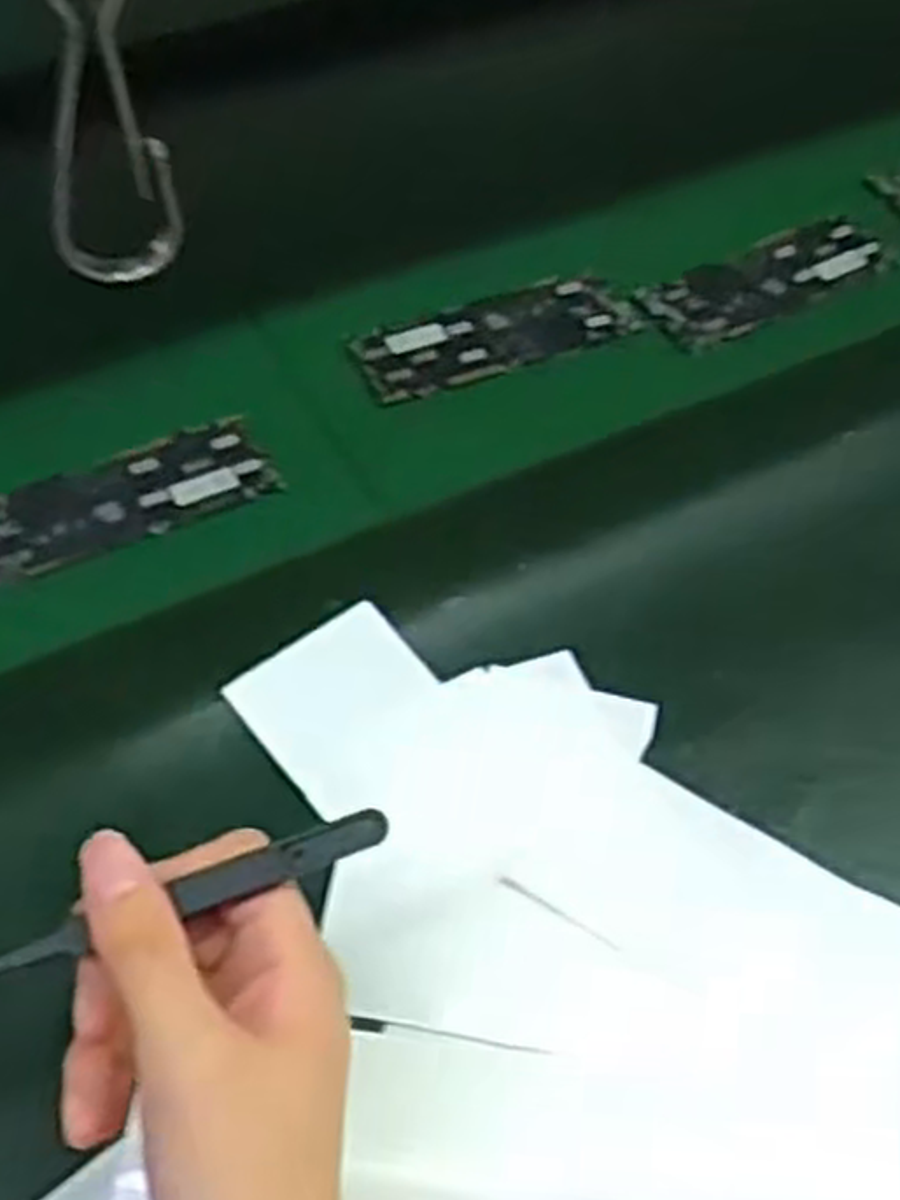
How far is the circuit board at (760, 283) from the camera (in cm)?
59.7
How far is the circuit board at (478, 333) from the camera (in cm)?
56.9
